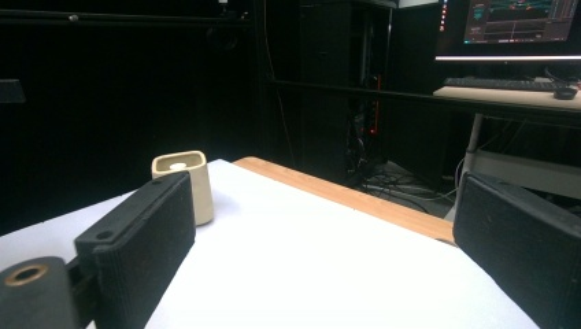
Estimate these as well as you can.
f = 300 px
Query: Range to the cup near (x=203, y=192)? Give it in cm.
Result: approximately 48.2 centimeters
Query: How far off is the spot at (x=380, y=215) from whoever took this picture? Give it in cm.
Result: approximately 55.8 centimeters
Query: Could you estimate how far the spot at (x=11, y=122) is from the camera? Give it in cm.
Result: approximately 90.3 centimeters
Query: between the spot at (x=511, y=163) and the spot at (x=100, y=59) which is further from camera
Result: the spot at (x=511, y=163)
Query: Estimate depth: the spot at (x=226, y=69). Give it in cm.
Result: approximately 147.2 centimeters
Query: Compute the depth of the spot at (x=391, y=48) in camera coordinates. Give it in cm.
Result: approximately 206.7 centimeters
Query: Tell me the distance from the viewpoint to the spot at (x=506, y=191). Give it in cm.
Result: approximately 7.0 centimeters
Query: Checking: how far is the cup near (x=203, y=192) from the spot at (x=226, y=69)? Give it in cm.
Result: approximately 113.0 centimeters
